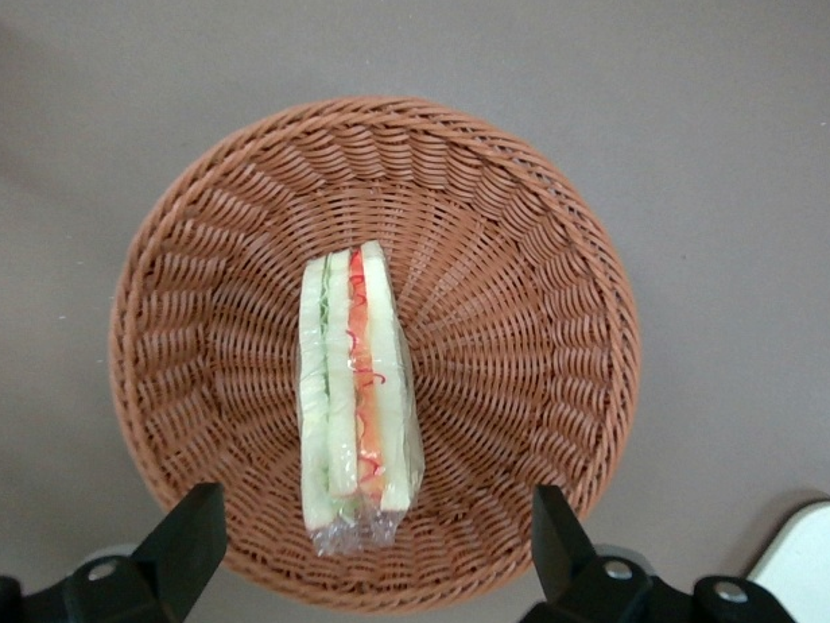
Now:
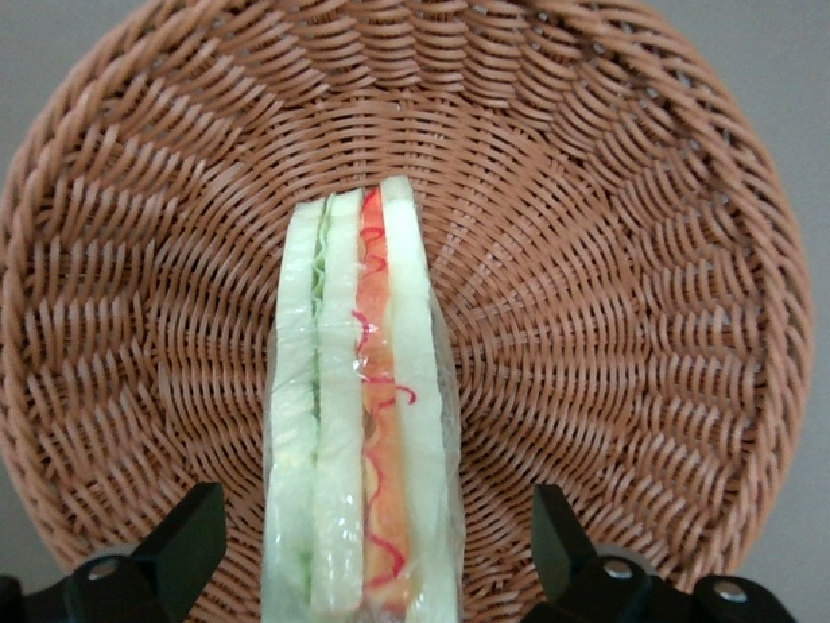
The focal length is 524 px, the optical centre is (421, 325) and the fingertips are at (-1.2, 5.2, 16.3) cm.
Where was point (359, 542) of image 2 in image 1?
[354, 457]
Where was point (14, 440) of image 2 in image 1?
[130, 423]
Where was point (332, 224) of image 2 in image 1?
[331, 274]
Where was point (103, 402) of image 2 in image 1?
[181, 398]
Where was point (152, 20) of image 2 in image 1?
[216, 157]
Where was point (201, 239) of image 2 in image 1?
[243, 285]
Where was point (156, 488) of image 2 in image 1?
[218, 457]
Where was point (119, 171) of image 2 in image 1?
[192, 246]
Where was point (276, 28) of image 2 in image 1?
[291, 154]
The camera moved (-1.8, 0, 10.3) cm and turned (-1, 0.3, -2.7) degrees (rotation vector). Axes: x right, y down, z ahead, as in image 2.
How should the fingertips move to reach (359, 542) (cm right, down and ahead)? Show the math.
Same point in image 1: (354, 457)
Lens distortion: small
With the camera's turn undone = (354, 457) rotated by (1, -0.3, 2.7) degrees = (346, 444)
Disparity in y = 444 - 542 = -98 px
Pixels from centre = 444 - 325 = 119 px
Depth = (focal length × move down - pixels from centre × move ahead) / disparity = (524 × 0 - 119 × 10.3) / (-98) = (0 - 1225.7) / (-98) = -1225.7 / (-98) = 12.5 cm
Right of the camera = (x - centre x) × depth / focal length = (359 - 421) × 12.5 / 524 = -1.5 cm
Down from the camera = (y - centre y) × depth / focal length = (542 - 325) × 12.5 / 524 = 5.2 cm
Offset = (right, down, depth) - fingertips = (-1.5, 5.2, 12.5) - (-1.2, 5.2, 16.3) = (-0.3, 0.0, -3.8) cm
Would closing now pinch that exact spot? maybe
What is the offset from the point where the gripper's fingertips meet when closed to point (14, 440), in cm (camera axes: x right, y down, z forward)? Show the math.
Same point in image 1: (130, 423)
Lens distortion: small
With the camera's turn undone = (130, 423) rotated by (1, -0.3, 2.7) degrees = (123, 400)
Disparity in x = 123 - 14 = 109 px
Pixels from centre = 123 - 421 = -298 px
Depth = (focal length × move right - pixels from centre × move ahead) / disparity = (524 × (-1.8) - (-298) × 10.3) / 109 = (-943.2 - (-3069.4)) / 109 = 2126.2 / 109 = 19.5 cm
Right of the camera ≈ -15.3 cm
Down from the camera ≈ 4.3 cm
Offset = (right, down, depth) - fingertips = (-15.3, 4.3, 19.5) - (-1.2, 5.2, 16.3) = (-14.1, -0.9, 3.2) cm
Would closing now pinch that exact spot? no
